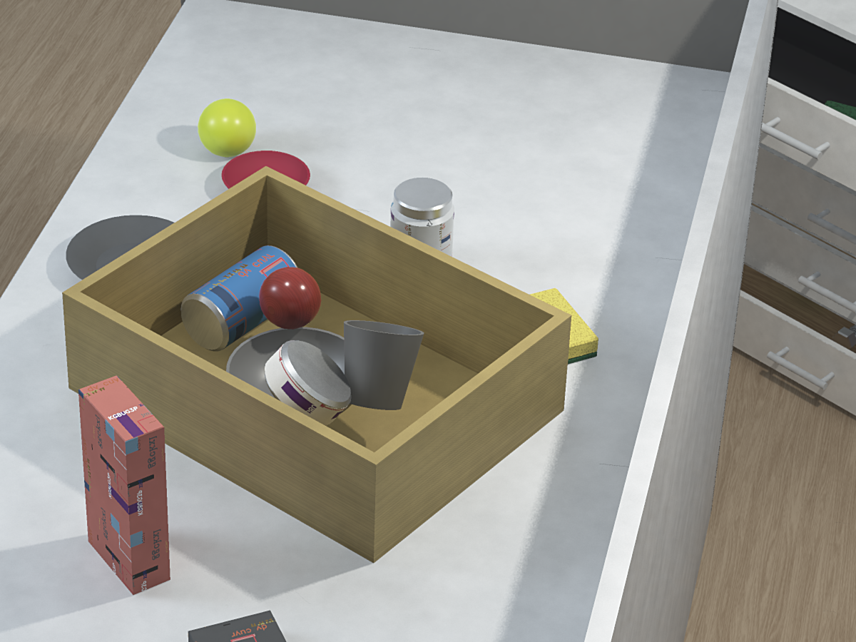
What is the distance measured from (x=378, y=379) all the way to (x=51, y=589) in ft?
1.212

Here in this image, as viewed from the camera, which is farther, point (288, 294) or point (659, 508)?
point (288, 294)

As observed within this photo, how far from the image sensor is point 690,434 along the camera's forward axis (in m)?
2.635

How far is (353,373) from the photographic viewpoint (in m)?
2.431

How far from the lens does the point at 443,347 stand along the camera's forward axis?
2598 millimetres

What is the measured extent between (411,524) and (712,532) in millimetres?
1172

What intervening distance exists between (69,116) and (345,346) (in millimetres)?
1944

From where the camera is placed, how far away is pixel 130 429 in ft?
7.254

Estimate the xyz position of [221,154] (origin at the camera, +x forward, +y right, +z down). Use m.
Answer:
(2.872, -0.235, -0.190)

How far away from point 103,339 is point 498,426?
0.395m

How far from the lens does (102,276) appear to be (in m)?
2.499

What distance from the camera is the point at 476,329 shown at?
8.376 ft

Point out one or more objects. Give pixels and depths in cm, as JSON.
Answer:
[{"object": "cup", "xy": [379, 362], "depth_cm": 241.8}]

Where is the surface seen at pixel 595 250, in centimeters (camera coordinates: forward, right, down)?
(277.0, 18.4, -7.8)

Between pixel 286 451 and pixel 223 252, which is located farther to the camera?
pixel 223 252

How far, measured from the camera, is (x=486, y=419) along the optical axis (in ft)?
7.931

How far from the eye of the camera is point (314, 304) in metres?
2.535

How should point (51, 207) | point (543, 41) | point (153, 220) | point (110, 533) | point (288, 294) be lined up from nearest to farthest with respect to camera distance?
point (110, 533) → point (288, 294) → point (153, 220) → point (543, 41) → point (51, 207)
